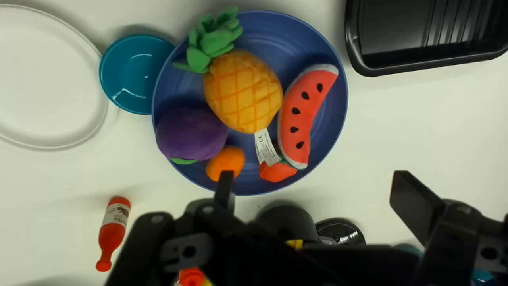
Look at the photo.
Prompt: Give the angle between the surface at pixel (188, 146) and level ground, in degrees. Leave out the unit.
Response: 12

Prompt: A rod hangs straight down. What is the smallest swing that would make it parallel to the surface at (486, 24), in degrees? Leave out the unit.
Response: 75

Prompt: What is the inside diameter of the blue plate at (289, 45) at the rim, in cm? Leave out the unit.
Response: 24.1

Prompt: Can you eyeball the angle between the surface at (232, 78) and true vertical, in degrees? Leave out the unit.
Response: 58

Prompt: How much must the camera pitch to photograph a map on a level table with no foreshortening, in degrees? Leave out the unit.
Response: 31

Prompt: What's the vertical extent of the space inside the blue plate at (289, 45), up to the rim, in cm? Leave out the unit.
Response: 2.5

